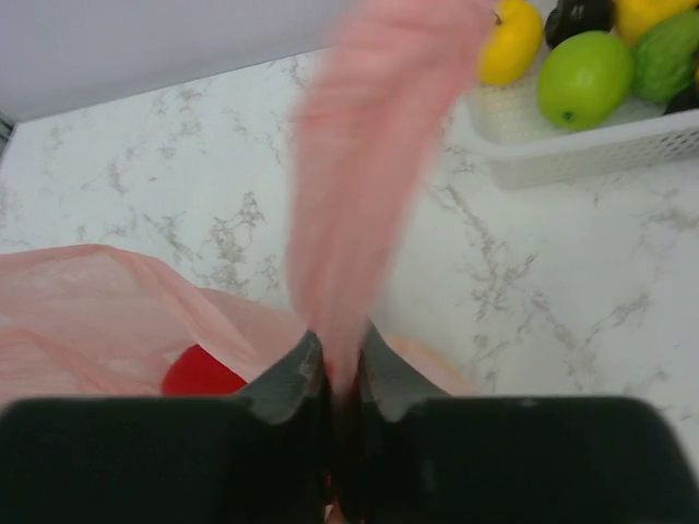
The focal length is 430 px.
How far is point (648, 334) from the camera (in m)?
0.337
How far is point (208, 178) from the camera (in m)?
0.530
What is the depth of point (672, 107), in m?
0.372
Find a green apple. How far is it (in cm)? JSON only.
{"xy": [585, 76], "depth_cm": 36.6}
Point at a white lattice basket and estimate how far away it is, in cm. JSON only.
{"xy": [528, 152], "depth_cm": 31.8}
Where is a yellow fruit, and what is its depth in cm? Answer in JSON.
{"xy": [513, 46], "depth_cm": 41.4}
